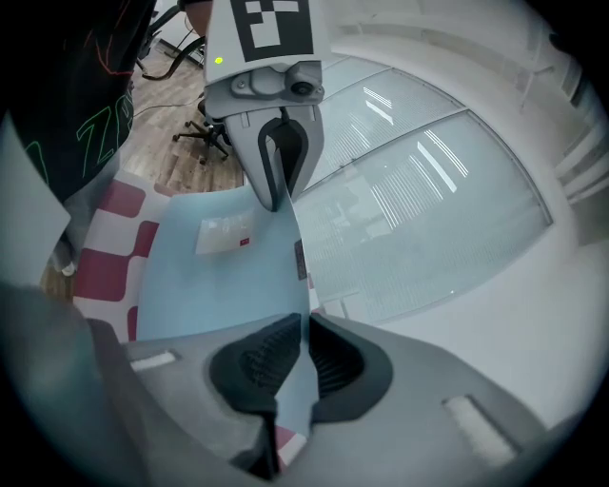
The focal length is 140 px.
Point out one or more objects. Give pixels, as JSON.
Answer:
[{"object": "lid", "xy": [218, 277]}]

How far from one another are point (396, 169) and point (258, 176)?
105.5 centimetres

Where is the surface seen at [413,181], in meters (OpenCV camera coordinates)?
(0.693, -0.393, 0.753)

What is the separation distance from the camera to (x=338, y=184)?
3.404 ft

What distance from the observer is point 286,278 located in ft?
0.436

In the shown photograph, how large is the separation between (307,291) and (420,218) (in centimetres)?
91.7

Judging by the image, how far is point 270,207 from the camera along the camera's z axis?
0.148m

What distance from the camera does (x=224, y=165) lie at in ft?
4.861

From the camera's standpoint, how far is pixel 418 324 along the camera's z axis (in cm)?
61.2

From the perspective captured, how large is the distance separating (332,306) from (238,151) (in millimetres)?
948

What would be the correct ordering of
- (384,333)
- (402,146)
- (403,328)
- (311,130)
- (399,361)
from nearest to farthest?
(399,361), (384,333), (311,130), (403,328), (402,146)

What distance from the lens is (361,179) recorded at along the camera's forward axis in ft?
3.105

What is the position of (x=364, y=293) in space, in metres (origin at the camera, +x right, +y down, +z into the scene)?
(0.360, 0.312, 0.806)

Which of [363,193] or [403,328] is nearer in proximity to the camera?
[403,328]

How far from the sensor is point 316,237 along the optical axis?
104.6 centimetres

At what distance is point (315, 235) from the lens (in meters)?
1.052

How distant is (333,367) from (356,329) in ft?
0.087

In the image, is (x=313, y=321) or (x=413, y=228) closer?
(x=313, y=321)
